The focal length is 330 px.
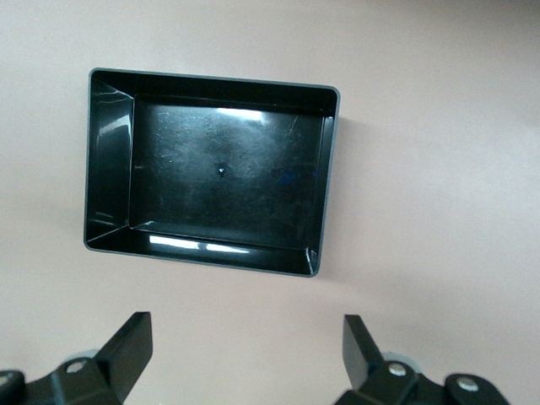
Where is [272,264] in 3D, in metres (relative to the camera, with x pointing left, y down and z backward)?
(-0.001, 0.086, -0.464)

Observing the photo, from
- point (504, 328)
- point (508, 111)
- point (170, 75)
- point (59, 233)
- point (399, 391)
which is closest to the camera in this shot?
point (399, 391)

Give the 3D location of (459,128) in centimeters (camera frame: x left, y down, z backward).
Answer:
(-28.0, -11.2, -48.4)

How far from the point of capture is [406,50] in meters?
0.478

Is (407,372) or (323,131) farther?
(323,131)

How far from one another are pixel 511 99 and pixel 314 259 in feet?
1.225

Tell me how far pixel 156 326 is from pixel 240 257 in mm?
201

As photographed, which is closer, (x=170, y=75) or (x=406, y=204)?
(x=170, y=75)

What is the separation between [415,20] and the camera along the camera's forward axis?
0.473 meters

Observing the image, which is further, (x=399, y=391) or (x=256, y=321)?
(x=256, y=321)

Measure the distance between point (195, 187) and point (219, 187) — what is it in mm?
40

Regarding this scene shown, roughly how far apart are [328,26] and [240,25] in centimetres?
13.3

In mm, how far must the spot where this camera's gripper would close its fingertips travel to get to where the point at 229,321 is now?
406

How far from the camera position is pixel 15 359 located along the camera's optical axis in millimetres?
576

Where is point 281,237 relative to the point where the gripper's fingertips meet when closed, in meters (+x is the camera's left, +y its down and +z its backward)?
(-0.025, -0.006, -0.355)

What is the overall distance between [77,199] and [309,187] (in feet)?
1.259

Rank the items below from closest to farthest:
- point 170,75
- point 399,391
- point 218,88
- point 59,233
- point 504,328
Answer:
point 399,391
point 170,75
point 218,88
point 504,328
point 59,233

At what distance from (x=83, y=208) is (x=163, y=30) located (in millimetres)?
316

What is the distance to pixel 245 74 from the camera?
19.70 inches

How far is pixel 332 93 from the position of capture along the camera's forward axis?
397mm

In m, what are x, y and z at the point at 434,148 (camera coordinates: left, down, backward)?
(-0.244, -0.083, -0.489)

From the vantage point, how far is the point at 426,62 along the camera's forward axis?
0.478 meters

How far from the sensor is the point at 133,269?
1.786 ft

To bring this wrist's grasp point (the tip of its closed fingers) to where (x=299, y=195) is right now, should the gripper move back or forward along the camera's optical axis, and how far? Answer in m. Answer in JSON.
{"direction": "forward", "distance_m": 0.346}

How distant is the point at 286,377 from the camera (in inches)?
21.39

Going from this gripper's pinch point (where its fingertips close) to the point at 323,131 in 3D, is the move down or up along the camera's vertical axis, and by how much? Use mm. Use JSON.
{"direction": "up", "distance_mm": 170}

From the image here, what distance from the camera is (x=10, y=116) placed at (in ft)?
1.744
